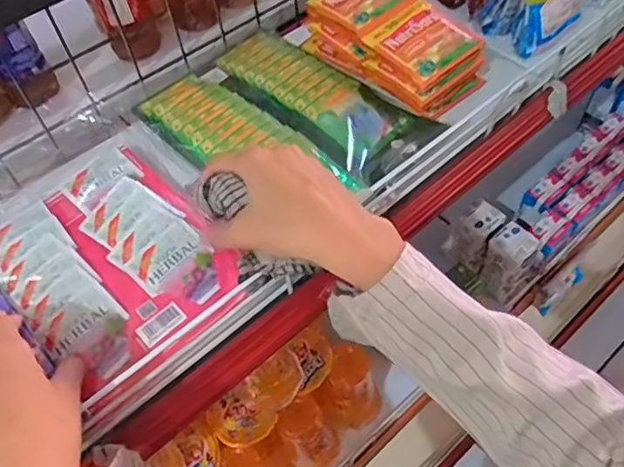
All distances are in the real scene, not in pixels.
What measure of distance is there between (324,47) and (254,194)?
26.5 cm

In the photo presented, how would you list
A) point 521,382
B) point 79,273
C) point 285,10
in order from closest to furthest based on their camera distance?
point 521,382
point 79,273
point 285,10

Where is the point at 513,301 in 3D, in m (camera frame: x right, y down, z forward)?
(0.255, 0.085, 0.693)

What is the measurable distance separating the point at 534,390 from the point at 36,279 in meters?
0.361

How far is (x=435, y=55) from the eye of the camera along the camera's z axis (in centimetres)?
47.1

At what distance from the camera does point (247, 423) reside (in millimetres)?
544

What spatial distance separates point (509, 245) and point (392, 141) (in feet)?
0.815

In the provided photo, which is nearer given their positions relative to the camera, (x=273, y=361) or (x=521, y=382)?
(x=521, y=382)

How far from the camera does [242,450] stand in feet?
1.733

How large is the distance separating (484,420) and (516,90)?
28.0 cm

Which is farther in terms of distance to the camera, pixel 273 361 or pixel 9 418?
pixel 273 361

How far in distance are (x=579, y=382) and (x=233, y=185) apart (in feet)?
0.834

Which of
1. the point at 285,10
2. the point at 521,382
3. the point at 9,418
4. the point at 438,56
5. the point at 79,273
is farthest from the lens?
the point at 285,10

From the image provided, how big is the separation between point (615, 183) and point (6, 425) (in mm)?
739

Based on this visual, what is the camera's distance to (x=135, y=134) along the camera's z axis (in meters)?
0.485

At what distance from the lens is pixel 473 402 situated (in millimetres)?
345

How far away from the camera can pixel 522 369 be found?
13.02 inches

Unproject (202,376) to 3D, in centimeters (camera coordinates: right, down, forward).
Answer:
(-7.8, 10.2, 38.8)

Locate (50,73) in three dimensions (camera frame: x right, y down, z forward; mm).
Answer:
(-264, -162, 553)

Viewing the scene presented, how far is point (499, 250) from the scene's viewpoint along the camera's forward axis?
0.649 m

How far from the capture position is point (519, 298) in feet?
2.264

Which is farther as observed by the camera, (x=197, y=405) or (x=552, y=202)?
(x=552, y=202)

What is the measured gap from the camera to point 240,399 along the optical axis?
55.2 centimetres
